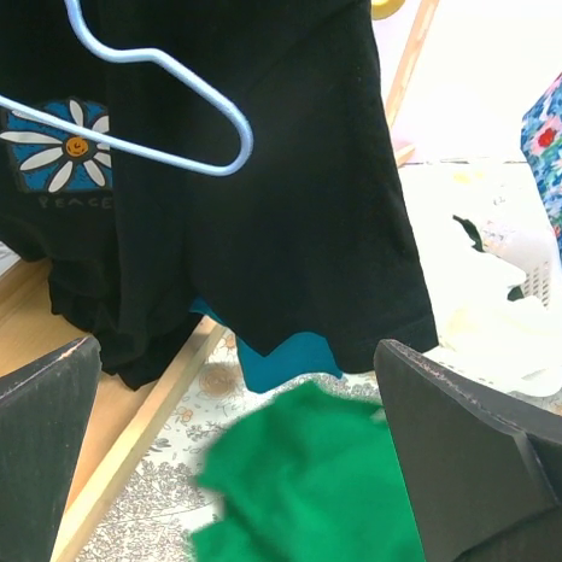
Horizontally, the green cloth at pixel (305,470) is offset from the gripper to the right.
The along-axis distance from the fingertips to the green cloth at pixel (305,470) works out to 0.055 m.
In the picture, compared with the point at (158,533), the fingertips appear higher.
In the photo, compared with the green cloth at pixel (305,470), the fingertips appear higher.
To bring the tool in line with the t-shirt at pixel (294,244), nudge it right.
